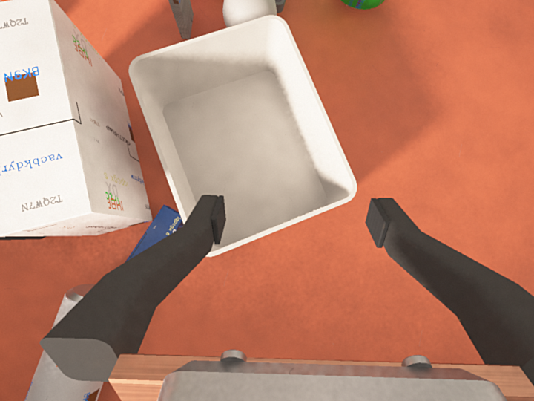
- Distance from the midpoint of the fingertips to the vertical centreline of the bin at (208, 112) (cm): 7.9
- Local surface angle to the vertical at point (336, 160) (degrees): 0
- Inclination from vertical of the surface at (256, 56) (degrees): 0
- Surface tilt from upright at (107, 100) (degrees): 0
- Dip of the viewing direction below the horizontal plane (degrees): 82
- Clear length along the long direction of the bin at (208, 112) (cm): 16.8
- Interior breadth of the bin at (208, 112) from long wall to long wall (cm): 13.3
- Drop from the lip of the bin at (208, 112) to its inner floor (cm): 7.5
